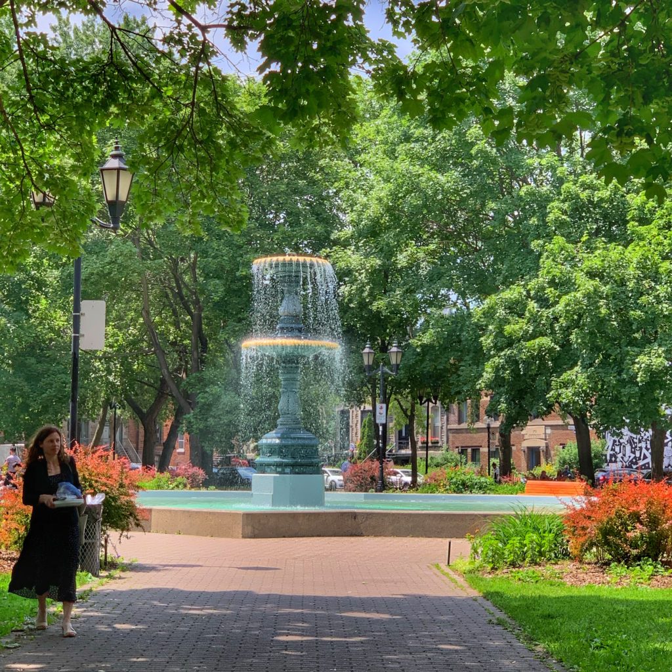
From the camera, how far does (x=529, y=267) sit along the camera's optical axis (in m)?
30.8

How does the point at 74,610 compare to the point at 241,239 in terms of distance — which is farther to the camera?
the point at 241,239

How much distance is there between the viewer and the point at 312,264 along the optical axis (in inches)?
926

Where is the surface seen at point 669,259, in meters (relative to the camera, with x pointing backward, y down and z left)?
(-27.94, -2.09, -9.09)

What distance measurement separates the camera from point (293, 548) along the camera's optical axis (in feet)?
54.0

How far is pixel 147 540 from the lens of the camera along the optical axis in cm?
1827

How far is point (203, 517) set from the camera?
742 inches

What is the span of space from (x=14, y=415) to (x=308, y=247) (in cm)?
1424

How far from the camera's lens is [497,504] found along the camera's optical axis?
26.2 metres

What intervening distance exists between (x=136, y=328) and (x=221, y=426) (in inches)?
364

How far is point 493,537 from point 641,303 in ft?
47.1

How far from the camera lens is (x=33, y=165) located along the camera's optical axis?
13422mm

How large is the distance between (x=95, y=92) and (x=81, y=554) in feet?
17.8

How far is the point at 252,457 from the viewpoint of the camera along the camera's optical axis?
7156 centimetres

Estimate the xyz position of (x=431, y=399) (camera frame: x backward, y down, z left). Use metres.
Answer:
(-44.69, 2.79, -4.17)

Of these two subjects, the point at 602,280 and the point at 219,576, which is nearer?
the point at 219,576

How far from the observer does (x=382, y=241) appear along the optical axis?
34438 mm

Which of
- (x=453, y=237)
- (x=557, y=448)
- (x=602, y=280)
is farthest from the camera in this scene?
(x=557, y=448)

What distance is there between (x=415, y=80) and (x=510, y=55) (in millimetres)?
1032

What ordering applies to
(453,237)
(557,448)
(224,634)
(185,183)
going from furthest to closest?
(557,448), (453,237), (185,183), (224,634)

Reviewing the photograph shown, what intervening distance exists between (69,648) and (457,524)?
11.5 metres

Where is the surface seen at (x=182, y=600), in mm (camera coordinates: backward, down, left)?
(-10547, 2727, 1585)

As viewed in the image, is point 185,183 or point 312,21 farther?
point 185,183
